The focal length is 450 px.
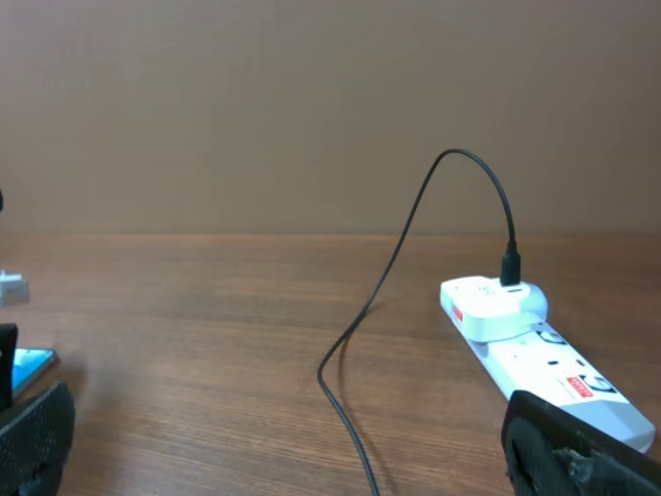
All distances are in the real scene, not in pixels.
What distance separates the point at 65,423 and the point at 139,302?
469mm

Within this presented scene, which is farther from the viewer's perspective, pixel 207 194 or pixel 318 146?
pixel 207 194

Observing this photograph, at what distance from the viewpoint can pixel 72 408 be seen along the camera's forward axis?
90mm

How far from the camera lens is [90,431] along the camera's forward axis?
33.9 cm

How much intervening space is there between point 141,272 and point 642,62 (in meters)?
0.64

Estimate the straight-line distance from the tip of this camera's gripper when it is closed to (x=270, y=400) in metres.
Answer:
0.28

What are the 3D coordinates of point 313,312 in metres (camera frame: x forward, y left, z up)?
(0.470, 0.019, -0.067)

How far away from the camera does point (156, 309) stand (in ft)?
1.65

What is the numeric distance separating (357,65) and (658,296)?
1.301 ft

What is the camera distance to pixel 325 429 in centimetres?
32.6

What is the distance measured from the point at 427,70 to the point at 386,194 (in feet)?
0.53

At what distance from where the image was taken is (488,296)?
36.6 cm

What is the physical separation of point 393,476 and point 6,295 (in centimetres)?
36.9

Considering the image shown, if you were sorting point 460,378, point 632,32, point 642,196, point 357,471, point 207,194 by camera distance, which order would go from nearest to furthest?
point 357,471 → point 460,378 → point 632,32 → point 642,196 → point 207,194

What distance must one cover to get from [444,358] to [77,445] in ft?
0.99

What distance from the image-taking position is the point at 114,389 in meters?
0.38

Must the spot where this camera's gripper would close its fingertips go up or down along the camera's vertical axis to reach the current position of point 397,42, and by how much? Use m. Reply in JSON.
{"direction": "up", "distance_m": 0.275}

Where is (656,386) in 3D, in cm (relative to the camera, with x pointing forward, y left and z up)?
(34.2, -23.3, -9.9)

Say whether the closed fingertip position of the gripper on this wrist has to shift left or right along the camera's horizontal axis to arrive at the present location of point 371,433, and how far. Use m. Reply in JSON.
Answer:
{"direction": "right", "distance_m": 0.037}

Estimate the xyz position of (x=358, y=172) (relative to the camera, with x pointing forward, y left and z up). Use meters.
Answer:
(0.610, -0.037, 0.101)

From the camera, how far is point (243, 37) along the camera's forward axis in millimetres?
560

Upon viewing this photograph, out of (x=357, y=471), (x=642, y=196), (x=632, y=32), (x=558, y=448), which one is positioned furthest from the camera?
(x=642, y=196)

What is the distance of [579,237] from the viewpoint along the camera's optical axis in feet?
1.86

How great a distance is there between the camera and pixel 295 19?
0.54 metres

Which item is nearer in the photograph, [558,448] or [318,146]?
[558,448]

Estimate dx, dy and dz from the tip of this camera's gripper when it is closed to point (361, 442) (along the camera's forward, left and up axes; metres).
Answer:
(0.218, -0.030, -0.100)

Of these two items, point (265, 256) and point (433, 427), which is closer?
point (433, 427)
